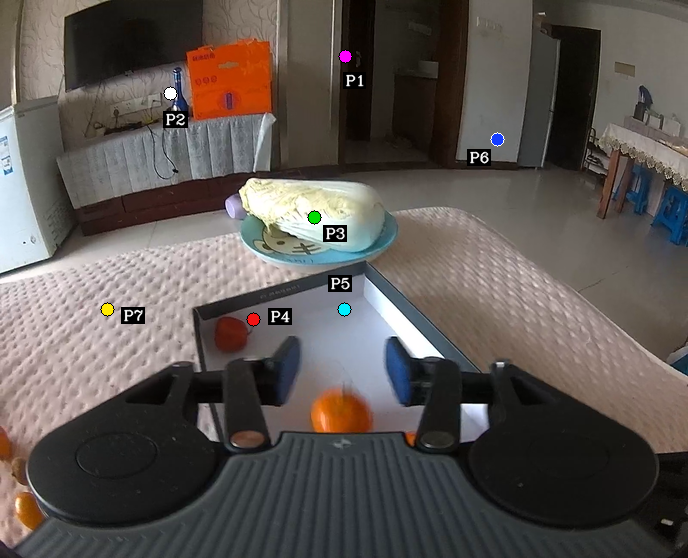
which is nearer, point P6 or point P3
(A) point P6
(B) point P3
(B)
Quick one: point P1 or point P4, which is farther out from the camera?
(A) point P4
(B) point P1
(B)
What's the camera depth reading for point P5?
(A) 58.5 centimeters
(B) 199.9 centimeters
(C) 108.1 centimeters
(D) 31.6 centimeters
(D)
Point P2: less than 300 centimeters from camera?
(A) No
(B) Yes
(B)
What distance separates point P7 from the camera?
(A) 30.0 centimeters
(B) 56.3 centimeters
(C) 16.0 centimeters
(A)
